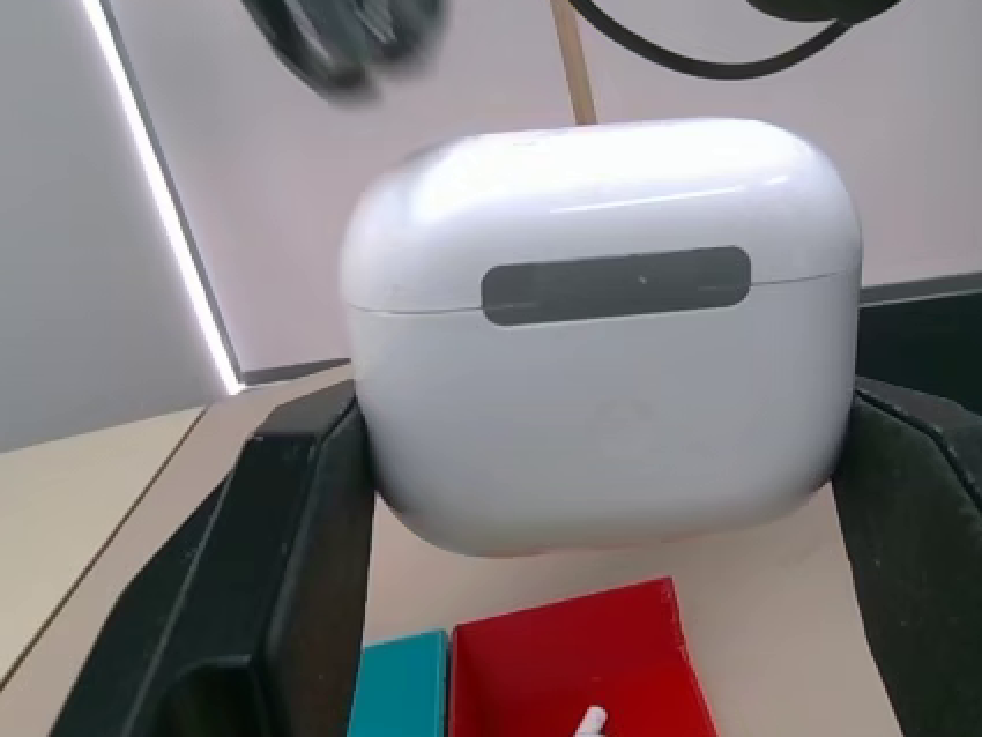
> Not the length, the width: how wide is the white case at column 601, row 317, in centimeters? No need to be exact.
Approx. 5 centimeters.
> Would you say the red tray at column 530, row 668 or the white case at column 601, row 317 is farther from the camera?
The red tray.
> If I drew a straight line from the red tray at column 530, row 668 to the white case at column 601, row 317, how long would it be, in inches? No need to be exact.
Approx. 9 inches.
